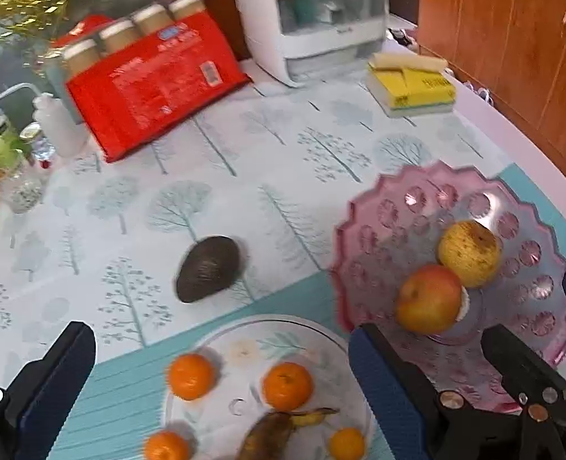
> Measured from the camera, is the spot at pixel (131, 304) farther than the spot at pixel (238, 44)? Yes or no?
no
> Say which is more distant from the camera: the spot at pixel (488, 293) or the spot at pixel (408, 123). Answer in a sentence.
I'd go with the spot at pixel (408, 123).
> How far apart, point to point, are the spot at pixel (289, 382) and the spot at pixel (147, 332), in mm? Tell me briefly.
roughly 167 mm
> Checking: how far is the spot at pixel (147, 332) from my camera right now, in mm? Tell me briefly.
Maybe 342 mm.
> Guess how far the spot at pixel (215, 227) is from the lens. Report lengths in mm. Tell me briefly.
Roughly 421 mm from the viewpoint.
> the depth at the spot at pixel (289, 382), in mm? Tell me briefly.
Depth: 277 mm.
